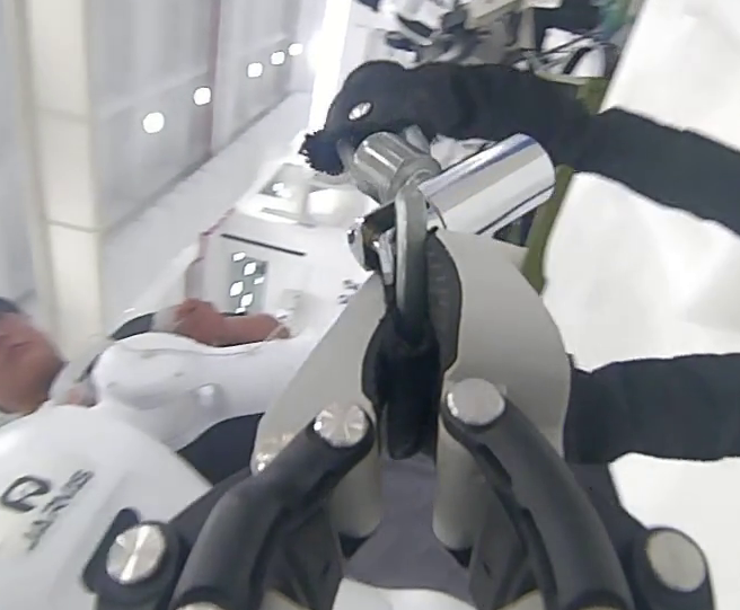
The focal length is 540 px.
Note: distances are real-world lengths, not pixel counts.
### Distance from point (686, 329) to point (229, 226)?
16.9 feet

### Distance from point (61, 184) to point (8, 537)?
15.0 feet

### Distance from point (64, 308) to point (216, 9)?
11.0 feet

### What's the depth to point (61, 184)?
14.1 feet

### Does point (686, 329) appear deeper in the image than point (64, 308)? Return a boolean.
false

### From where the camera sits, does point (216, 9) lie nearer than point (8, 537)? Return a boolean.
false

